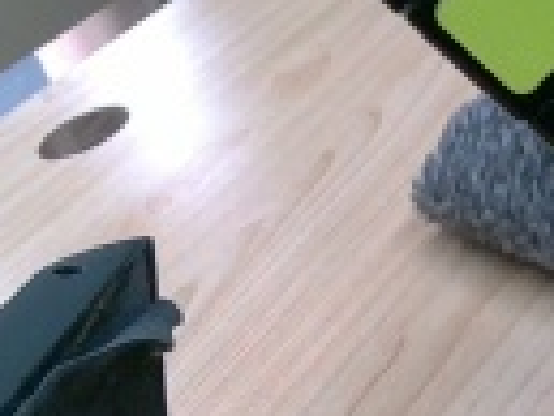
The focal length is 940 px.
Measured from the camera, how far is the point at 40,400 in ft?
0.239

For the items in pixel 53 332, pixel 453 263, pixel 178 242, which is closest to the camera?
pixel 53 332

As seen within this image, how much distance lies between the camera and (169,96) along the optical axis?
19.27 inches

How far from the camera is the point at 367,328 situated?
27.9 centimetres

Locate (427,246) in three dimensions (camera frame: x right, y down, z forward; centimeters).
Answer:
(5.0, 1.3, 30.3)

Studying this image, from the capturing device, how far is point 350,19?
1.616 ft

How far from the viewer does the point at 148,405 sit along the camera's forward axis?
9.3cm

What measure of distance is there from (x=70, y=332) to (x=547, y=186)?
0.199 m

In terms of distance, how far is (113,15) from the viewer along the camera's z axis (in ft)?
6.175

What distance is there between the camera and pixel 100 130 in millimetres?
480

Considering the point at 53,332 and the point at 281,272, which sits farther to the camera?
the point at 281,272

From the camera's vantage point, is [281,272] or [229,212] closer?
[281,272]

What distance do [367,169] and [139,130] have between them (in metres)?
0.147

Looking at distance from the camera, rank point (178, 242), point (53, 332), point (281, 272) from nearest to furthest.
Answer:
point (53, 332)
point (281, 272)
point (178, 242)

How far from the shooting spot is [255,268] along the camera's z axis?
32.8 cm

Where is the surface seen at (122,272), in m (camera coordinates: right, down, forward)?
(-0.015, 0.007, 0.095)

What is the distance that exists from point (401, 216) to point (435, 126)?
5.9 cm

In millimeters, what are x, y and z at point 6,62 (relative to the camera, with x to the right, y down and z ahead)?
(-466, -251, 1729)

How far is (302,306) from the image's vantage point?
0.980 ft

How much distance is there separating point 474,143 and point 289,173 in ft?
0.367

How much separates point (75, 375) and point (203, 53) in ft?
1.500

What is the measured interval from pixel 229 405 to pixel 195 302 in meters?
0.059
